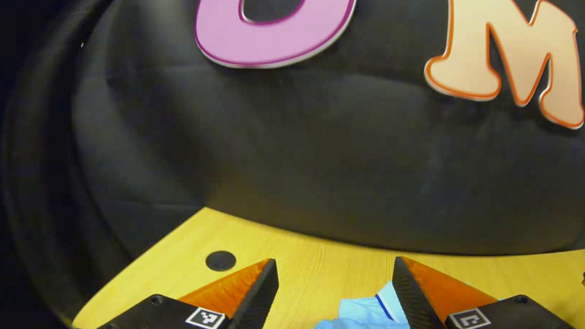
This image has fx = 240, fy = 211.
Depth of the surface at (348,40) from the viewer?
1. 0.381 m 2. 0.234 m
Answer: 2.
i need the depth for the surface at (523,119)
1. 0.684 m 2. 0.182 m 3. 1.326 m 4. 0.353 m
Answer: 2.
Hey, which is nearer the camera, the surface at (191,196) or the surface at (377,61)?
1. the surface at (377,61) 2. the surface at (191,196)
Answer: 1.
